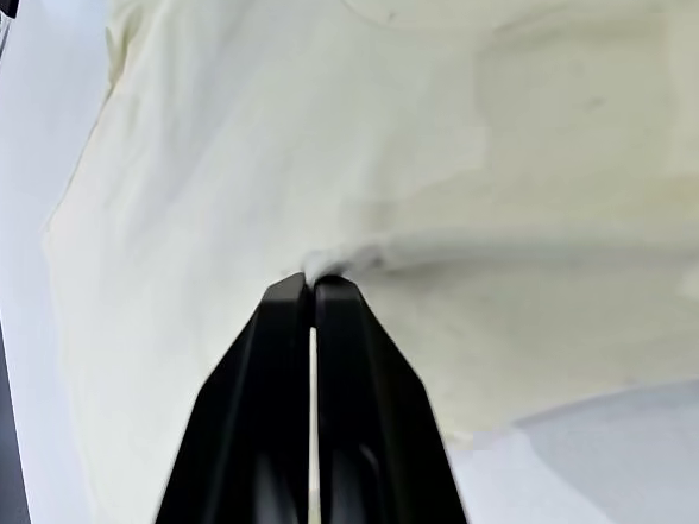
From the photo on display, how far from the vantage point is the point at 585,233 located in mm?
94

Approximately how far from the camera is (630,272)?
0.293ft

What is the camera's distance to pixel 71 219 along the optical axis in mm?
323

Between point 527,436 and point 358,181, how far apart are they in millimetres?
96

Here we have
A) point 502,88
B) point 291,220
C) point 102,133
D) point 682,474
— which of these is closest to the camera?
point 682,474

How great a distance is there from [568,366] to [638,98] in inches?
2.77

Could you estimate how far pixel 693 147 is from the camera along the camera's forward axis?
0.087 meters

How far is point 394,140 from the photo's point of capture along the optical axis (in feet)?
0.428

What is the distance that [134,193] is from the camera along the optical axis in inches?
9.94

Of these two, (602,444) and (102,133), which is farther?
(102,133)

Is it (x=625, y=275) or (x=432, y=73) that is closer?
(x=625, y=275)

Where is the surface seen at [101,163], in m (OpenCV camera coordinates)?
(-0.199, -0.079, 0.287)

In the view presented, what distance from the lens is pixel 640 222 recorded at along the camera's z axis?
0.090 metres

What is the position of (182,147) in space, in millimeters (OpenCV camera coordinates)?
(-102, -70, 220)

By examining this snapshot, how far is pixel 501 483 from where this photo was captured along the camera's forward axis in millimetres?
102

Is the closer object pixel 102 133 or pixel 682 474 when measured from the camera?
pixel 682 474

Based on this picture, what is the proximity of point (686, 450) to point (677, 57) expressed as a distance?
0.094 metres

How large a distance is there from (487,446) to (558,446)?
0.018 metres

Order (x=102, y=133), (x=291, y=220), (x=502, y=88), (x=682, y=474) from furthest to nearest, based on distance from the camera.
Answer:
(x=102, y=133)
(x=291, y=220)
(x=502, y=88)
(x=682, y=474)

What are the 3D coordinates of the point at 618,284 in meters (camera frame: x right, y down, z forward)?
(0.066, 0.006, 0.090)

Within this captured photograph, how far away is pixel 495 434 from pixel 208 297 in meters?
0.154

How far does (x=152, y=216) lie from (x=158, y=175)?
0.091 feet

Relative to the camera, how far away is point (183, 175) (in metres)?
0.220
